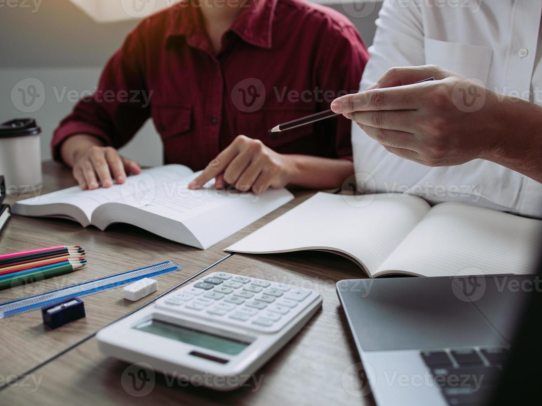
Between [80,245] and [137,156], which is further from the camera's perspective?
[137,156]

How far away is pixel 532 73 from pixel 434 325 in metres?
0.59

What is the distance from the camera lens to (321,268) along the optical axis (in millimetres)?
565

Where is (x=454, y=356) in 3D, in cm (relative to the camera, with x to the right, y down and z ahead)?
(15, 13, 34)

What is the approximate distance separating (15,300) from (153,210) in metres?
0.24

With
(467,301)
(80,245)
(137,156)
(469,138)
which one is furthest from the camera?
(137,156)

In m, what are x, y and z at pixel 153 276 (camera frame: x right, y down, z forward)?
(-0.15, 0.09, 0.55)

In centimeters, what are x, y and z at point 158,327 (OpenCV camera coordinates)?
(-11, 12, 40)

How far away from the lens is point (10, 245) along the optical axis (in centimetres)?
68

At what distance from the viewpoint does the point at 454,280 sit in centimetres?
47

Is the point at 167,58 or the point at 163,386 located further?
the point at 167,58

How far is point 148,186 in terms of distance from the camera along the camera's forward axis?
881 millimetres

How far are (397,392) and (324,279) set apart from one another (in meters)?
0.22

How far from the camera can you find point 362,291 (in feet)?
1.53

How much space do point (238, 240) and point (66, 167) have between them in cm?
80

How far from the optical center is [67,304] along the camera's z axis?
1.48 ft

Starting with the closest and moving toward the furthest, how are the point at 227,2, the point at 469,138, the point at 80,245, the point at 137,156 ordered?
the point at 469,138, the point at 80,245, the point at 227,2, the point at 137,156

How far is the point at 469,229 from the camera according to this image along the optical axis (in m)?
0.62

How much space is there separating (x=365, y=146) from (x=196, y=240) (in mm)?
452

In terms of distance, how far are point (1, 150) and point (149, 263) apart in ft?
1.94

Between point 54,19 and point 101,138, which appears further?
point 54,19

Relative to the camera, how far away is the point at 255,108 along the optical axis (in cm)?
118

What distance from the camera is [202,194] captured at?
32.0 inches
